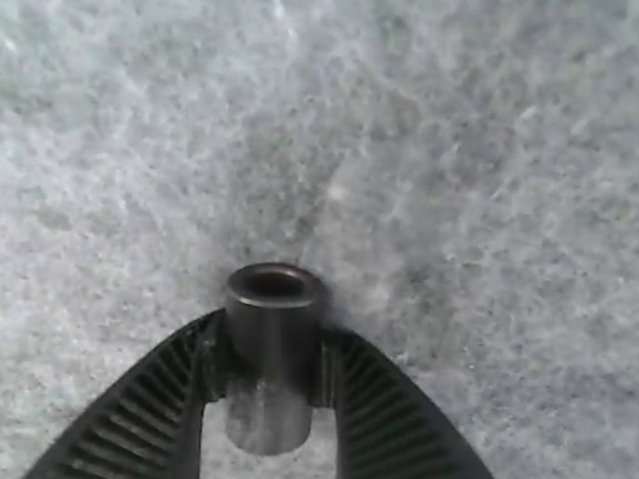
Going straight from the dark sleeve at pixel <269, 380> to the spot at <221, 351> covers 1.1 centimetres.
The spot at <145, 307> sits 12.2 centimetres from the camera.
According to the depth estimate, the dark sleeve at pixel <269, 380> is 11.1 centimetres from the camera.
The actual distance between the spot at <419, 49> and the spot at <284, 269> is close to 4.8 centimetres.
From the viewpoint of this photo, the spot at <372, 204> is 11.4 centimetres away.
